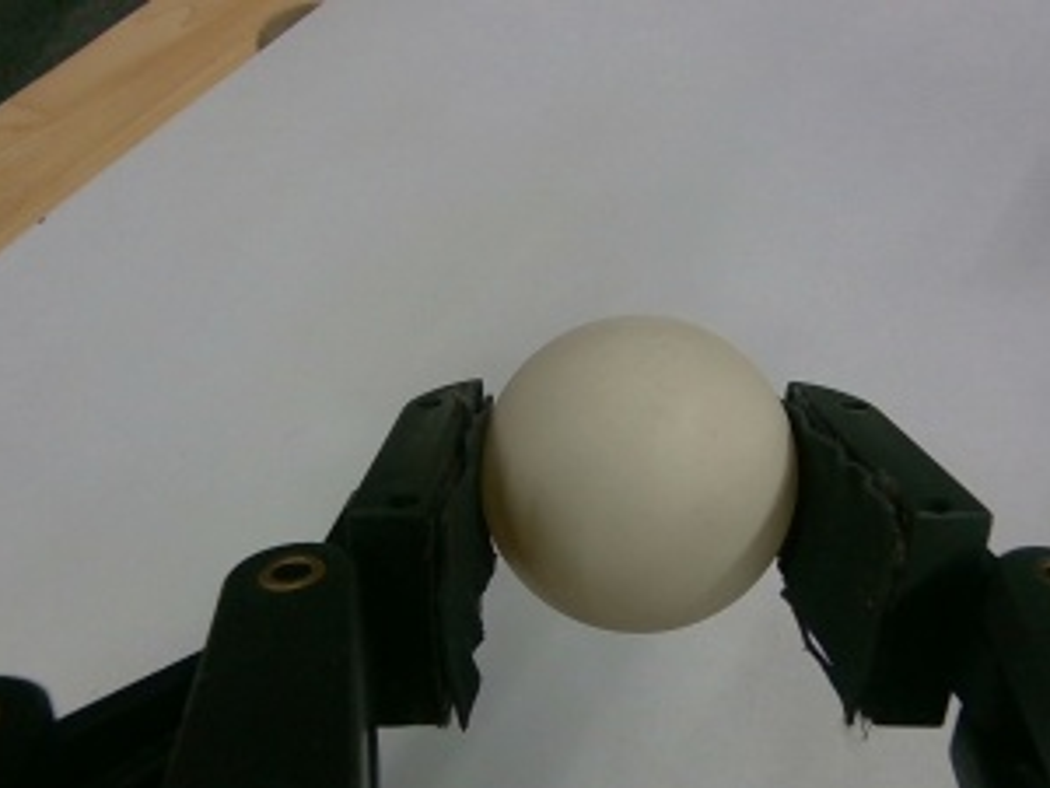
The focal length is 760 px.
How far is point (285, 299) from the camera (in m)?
0.269
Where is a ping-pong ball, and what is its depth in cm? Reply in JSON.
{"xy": [638, 457], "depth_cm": 7.2}
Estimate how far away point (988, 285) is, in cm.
26.9
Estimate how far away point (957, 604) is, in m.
0.067
